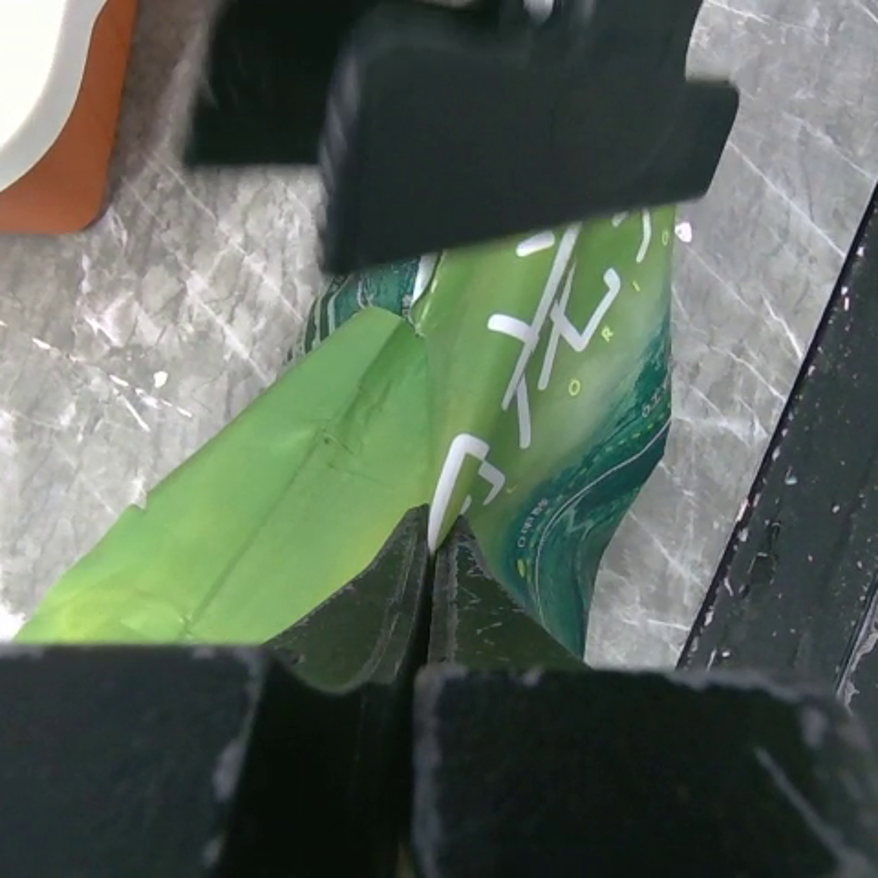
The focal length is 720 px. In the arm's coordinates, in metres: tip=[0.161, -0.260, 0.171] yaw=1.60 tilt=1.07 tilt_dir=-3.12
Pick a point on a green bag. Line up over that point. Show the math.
Green bag: at (344, 476)
Spot straight below the gripper: (452, 553)
Offset right in the picture ≈ -0.025 m
Offset up in the picture ≈ 0.015 m
Picture right, in the arm's axes = (cos(yaw), sin(yaw)) = (cos(1.60), sin(1.60)) = (-0.029, 1.000)
Picture up, in the arm's axes = (-sin(yaw), cos(yaw)) = (-1.000, -0.029)
Move = offset right × picture right + offset up × picture up = -0.025 × (-0.029, 1.000) + 0.015 × (-1.000, -0.029) = (-0.014, -0.025) m
New position = tip + move = (0.161, -0.260) + (-0.014, -0.025) = (0.147, -0.285) m
Length of the move = √((-0.014)² + (-0.025)²) = 0.029 m
Lined up before moving (within 0.02 m)? 0.029 ≥ 0.02, so no
